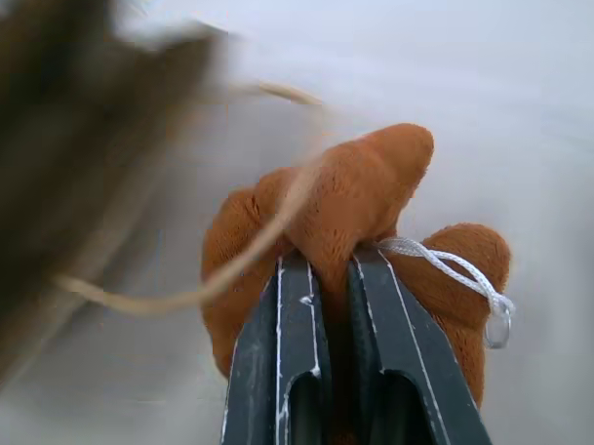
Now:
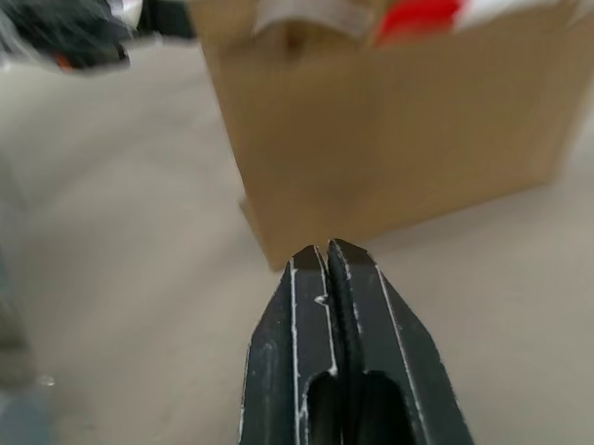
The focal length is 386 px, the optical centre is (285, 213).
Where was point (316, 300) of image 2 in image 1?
on the gripper
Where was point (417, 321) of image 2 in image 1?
on the gripper
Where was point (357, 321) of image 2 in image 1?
on the gripper
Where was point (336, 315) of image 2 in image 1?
on the gripper
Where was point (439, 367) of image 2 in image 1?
on the gripper
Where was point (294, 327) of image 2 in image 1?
on the gripper
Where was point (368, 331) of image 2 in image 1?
on the gripper
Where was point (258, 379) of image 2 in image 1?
on the gripper
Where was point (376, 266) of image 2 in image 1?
on the gripper
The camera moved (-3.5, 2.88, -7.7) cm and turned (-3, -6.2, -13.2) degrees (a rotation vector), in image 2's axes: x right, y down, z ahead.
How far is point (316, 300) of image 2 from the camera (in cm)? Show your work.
Match in image 1: it moves with the camera, so can't triangulate
Depth by eye ≈ 6.9 cm
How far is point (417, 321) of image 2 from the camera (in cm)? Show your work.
Match in image 1: it moves with the camera, so can't triangulate
Depth by eye ≈ 6.5 cm
